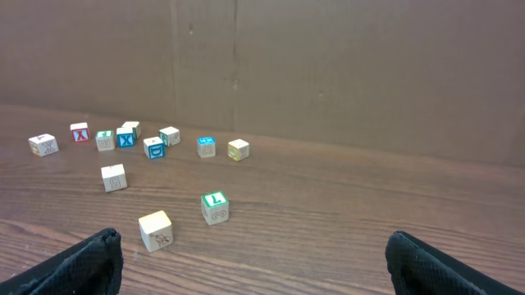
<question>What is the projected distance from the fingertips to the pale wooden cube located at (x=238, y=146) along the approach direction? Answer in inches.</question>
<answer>15.4 inches ahead.</answer>
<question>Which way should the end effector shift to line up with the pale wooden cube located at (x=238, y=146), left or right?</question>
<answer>From what I can see, left.</answer>
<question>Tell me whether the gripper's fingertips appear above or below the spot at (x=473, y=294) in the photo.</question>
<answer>In the photo, the gripper's fingertips are above the spot at (x=473, y=294).</answer>
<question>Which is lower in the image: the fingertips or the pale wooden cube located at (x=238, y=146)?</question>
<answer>In the image, the fingertips appear lower than the pale wooden cube located at (x=238, y=146).</answer>
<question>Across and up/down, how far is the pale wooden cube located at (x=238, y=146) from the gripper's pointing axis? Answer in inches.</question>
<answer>The gripper should go 1.8 inches left and 5.5 inches down.</answer>
